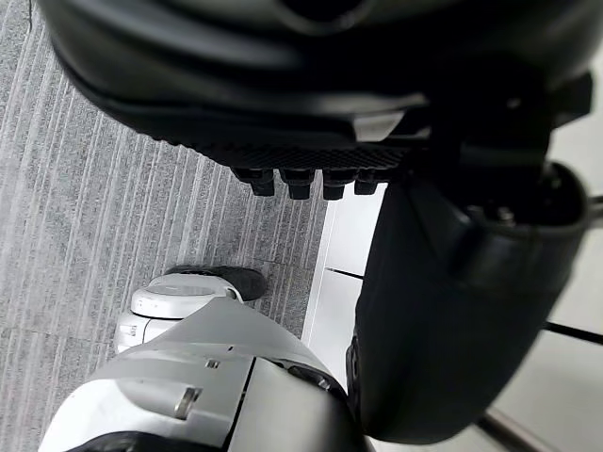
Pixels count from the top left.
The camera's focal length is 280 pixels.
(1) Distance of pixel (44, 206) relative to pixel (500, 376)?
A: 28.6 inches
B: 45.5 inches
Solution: A: 28.6 inches
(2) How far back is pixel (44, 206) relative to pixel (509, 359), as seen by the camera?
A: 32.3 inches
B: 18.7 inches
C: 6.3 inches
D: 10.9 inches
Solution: B: 18.7 inches
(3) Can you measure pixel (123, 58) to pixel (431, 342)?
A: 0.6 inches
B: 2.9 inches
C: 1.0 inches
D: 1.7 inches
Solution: B: 2.9 inches
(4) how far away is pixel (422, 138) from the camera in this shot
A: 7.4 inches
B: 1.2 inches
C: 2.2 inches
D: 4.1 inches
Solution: C: 2.2 inches
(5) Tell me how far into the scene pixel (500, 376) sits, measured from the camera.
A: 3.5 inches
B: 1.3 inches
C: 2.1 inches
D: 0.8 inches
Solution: C: 2.1 inches
